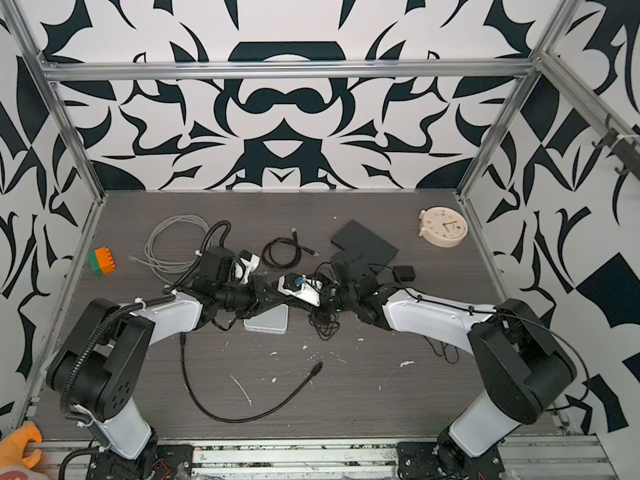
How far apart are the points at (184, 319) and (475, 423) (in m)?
0.48
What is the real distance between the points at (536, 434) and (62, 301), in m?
1.16
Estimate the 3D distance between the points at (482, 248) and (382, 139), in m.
0.45
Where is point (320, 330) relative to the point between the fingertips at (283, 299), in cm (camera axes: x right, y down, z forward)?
9.1, 8.4, 4.7
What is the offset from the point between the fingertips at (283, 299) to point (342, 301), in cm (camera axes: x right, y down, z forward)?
11.2, -1.8, -11.9
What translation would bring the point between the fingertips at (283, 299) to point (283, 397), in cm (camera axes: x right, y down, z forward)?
-0.1, 20.5, -4.4
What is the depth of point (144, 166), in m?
1.22
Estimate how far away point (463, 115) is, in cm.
108.9
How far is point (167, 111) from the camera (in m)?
1.07
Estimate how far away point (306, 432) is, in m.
0.80
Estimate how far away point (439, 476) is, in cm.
73.8
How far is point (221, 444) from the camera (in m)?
0.79
